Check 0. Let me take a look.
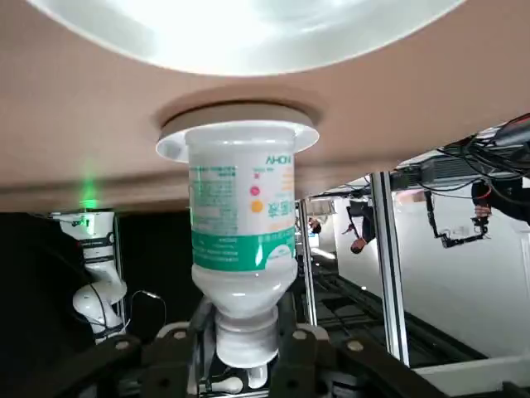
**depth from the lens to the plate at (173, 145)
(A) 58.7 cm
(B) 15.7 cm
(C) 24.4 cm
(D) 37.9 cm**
D

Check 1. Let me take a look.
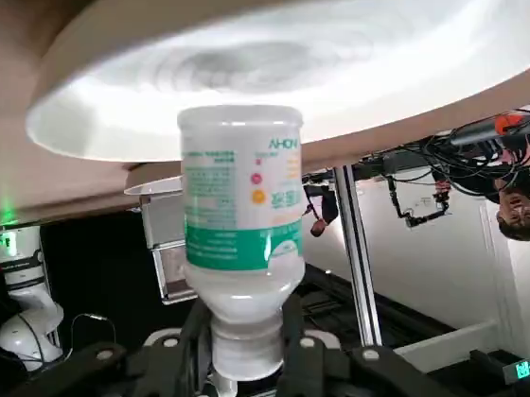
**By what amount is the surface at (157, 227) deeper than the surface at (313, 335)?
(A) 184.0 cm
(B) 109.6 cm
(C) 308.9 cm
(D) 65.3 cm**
D

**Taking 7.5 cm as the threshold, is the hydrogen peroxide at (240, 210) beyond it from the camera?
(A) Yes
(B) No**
A

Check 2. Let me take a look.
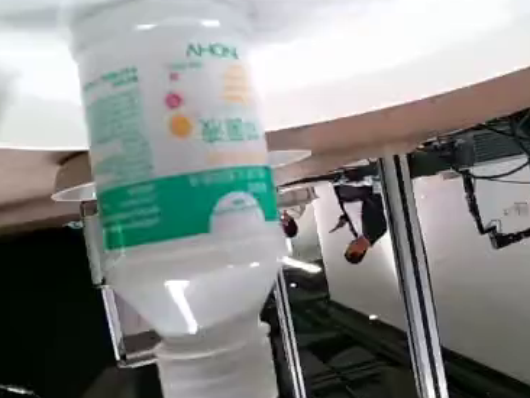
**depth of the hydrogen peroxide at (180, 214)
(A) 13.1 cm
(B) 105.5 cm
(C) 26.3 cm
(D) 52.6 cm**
A

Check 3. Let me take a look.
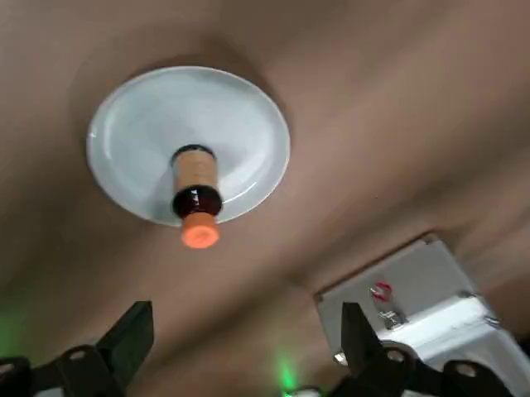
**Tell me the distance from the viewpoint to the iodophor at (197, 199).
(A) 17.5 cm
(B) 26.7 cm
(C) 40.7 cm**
B

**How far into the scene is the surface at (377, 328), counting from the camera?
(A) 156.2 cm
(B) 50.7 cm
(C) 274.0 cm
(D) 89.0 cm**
B

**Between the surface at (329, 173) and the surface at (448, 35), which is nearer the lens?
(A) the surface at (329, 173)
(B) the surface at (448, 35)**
B

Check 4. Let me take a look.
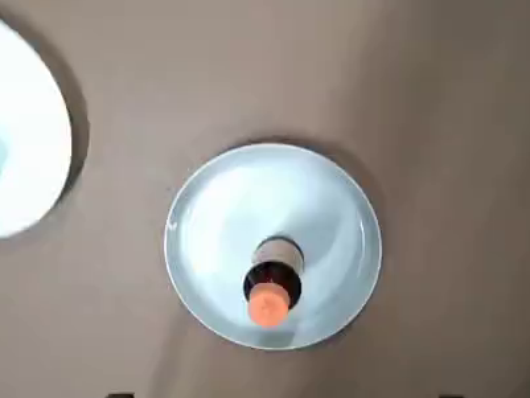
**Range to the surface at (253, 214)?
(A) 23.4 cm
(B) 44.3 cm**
B

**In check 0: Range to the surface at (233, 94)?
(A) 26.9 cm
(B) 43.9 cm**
A

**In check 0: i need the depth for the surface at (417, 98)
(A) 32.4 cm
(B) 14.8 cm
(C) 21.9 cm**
A

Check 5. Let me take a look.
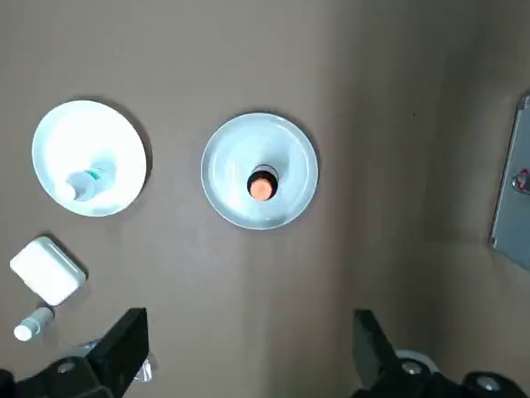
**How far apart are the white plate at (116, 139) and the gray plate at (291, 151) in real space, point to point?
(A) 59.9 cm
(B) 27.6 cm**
B

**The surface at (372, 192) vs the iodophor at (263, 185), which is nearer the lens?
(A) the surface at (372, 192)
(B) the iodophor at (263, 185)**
B

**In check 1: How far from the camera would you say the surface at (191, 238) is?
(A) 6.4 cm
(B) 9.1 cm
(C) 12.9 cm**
C

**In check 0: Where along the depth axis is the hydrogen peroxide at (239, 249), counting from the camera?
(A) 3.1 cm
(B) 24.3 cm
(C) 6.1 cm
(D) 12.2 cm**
D

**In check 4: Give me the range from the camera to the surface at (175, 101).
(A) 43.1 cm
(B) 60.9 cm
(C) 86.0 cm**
A

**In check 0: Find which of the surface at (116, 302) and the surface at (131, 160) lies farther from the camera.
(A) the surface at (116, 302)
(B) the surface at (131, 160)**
A

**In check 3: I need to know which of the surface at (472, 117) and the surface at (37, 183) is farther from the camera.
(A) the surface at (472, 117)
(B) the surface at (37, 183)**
A

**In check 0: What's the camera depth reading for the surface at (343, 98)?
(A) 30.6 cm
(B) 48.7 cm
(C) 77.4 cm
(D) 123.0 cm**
A

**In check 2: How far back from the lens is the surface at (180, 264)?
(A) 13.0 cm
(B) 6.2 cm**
A

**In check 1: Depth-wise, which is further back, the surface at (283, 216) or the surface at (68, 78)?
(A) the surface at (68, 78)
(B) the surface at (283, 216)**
B

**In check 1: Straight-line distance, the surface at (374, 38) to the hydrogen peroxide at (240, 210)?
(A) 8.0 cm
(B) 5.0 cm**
A

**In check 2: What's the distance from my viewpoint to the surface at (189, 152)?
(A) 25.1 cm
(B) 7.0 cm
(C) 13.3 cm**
C

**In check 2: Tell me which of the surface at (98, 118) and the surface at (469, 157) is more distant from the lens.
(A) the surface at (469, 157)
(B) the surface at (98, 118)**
A

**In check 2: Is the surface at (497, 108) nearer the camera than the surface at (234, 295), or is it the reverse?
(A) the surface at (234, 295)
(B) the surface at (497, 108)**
A

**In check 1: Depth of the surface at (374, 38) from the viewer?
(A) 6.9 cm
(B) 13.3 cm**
B

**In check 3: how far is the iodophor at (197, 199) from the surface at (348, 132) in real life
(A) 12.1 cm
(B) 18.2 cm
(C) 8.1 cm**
B

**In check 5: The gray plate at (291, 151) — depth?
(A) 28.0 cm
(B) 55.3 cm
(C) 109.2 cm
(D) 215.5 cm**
B

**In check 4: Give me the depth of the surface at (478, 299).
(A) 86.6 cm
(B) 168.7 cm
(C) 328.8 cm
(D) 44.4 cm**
D

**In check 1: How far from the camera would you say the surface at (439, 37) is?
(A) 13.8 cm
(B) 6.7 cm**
A

